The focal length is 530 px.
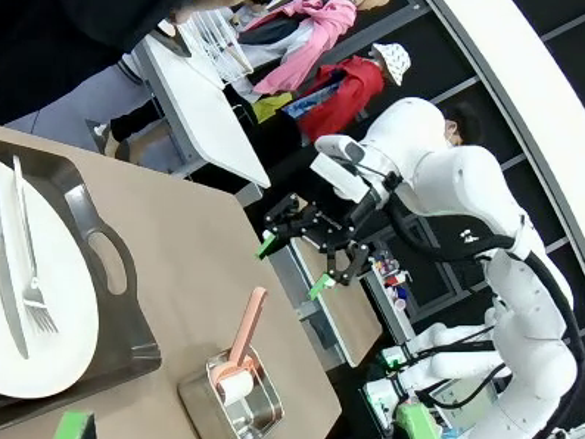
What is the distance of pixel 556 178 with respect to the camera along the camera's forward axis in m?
3.639

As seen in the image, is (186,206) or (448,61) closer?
(186,206)

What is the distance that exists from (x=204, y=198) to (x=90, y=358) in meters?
0.600

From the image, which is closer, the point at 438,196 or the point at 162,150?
the point at 438,196

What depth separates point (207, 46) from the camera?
2066 mm

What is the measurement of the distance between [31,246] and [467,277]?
14.407 ft

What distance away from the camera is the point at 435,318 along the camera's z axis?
4.553m

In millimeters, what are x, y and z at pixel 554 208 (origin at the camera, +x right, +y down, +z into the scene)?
(1986, -120, 3735)

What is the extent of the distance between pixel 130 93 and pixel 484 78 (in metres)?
2.621

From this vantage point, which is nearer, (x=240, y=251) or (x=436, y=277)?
(x=240, y=251)

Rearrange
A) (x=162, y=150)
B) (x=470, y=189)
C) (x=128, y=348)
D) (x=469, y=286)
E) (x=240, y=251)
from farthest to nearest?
(x=469, y=286)
(x=162, y=150)
(x=240, y=251)
(x=470, y=189)
(x=128, y=348)

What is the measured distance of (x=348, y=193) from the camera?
662mm

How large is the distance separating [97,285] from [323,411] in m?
0.664

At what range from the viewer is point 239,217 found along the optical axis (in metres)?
1.231

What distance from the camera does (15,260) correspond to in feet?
1.512

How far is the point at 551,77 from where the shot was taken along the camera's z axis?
11.985 feet

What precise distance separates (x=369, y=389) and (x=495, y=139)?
100.68 inches

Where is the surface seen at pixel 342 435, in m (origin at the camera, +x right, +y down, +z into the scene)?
(0.221, 0.886, 2.091)

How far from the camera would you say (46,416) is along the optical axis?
412 millimetres

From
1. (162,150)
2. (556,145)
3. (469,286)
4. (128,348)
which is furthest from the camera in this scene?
(469,286)

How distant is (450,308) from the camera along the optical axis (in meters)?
4.512

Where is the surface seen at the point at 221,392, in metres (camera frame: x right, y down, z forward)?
(-0.088, 0.218, 0.647)

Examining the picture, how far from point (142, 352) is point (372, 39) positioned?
4.055 meters
